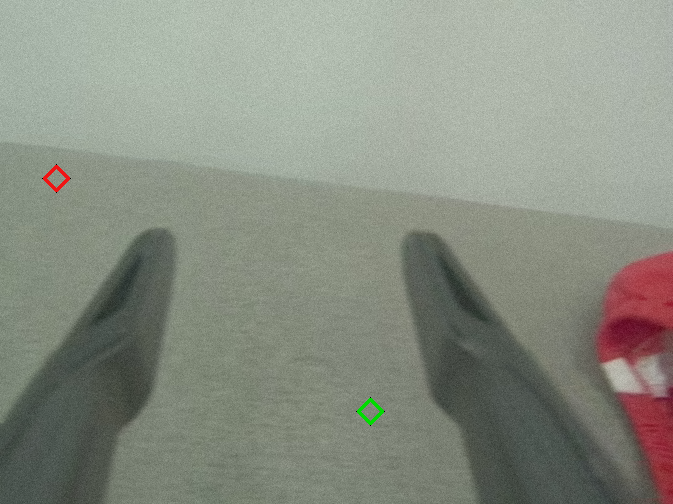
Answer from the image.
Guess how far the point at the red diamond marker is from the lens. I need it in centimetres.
Around 40.5 cm.
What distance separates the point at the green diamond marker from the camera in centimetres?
Roughly 27.5 cm.
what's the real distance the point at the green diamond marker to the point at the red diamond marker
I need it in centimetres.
Straight line: 29.2 cm.
